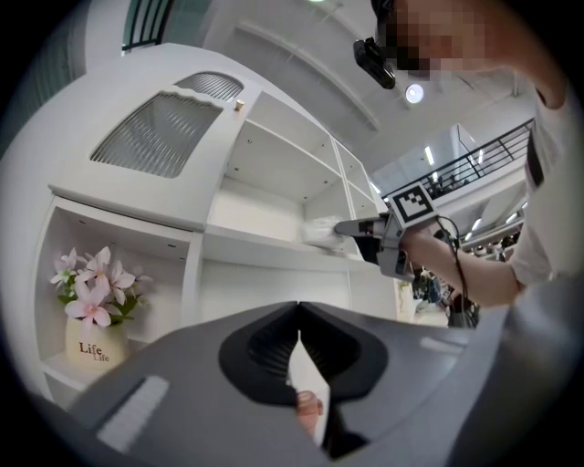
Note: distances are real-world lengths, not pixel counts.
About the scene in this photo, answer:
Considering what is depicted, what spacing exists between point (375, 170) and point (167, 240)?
600.8 cm

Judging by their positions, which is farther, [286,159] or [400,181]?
[400,181]

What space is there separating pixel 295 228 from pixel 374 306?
0.529 meters

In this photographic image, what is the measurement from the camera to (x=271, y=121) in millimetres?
543

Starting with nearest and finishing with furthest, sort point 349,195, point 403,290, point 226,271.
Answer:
point 226,271 < point 349,195 < point 403,290

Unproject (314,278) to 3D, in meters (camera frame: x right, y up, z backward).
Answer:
(0.084, -0.195, -0.563)

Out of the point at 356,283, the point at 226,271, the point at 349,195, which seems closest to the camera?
the point at 226,271

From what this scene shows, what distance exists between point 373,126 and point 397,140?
38.71 inches

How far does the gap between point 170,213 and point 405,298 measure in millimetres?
1598

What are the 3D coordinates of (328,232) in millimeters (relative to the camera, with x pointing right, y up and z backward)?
(77, 1, -303)

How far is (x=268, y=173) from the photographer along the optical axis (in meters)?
0.479

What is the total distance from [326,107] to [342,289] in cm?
509.4

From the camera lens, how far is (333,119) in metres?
3.713

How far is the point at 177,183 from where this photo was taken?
15.5 centimetres

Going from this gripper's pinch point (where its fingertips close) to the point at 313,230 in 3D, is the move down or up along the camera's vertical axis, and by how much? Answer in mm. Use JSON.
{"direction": "up", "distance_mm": 59}

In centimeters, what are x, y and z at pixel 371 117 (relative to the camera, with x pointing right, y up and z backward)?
(254.1, 380.9, -337.2)

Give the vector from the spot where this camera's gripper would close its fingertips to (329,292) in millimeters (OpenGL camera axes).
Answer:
(154, -220, -481)

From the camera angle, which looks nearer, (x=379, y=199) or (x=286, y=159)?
(x=286, y=159)

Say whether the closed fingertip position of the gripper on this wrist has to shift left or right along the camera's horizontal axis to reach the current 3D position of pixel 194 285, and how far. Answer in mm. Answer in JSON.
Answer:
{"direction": "left", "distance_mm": 135}

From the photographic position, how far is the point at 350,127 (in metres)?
3.851

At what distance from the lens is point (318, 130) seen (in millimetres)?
596

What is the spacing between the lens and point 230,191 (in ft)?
1.544

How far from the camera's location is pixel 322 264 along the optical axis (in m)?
0.437

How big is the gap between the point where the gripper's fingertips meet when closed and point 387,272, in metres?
0.187

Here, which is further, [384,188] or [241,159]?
[384,188]

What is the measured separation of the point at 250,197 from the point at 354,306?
28.42 inches

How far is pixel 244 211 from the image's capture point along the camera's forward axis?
1.582 ft
